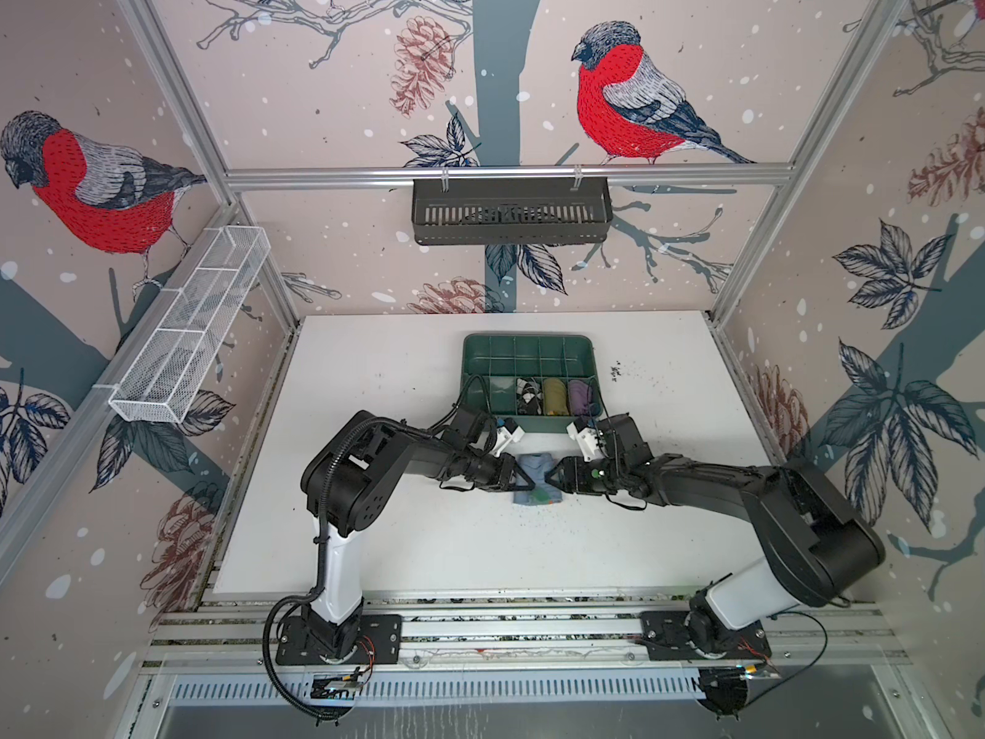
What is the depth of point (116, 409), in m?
0.637
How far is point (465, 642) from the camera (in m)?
0.751
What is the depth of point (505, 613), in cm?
77.6
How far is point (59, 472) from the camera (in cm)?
55.5
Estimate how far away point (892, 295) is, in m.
0.715
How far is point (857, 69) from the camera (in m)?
0.781
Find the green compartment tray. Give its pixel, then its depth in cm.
(569, 357), 112.9 cm
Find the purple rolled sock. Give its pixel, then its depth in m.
(580, 392), 0.987 m
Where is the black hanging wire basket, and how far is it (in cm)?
(470, 210), 107.5 cm
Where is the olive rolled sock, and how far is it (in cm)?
(555, 397), 98.6 cm
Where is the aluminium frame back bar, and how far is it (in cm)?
(756, 176), 93.6 cm
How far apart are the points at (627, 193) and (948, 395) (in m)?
0.651
